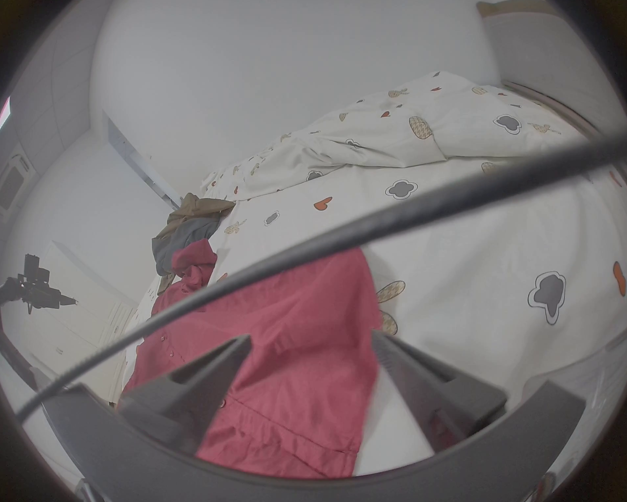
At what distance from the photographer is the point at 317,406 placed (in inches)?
4.15

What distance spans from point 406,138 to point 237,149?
1.197 metres

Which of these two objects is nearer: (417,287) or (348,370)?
(348,370)

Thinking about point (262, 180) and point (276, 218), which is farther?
point (262, 180)

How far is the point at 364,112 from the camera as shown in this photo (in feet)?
1.476

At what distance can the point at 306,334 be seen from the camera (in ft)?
0.437

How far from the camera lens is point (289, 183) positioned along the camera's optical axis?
1.523ft

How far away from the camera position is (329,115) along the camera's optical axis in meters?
0.599

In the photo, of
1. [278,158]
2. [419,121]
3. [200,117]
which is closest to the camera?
[419,121]

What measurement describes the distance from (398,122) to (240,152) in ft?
3.799

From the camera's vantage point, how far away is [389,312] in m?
0.139

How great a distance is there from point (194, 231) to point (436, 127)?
720 mm

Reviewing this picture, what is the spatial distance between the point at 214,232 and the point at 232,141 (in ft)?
2.714

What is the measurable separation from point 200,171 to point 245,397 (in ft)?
5.943

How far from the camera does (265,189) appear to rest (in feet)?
1.815

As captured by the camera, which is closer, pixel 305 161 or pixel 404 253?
pixel 404 253

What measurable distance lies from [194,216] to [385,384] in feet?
2.456

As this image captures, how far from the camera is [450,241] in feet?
0.474

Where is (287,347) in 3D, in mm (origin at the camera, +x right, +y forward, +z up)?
(-22, 132, -82)

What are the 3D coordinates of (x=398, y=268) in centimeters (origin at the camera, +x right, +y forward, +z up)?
(8.5, 16.1, -1.8)

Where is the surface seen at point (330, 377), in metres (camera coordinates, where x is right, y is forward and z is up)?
(0.014, 0.116, -0.101)

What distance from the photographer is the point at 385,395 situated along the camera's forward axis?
9.8 centimetres

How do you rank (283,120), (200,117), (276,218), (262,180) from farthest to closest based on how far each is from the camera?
(200,117) → (283,120) → (262,180) → (276,218)
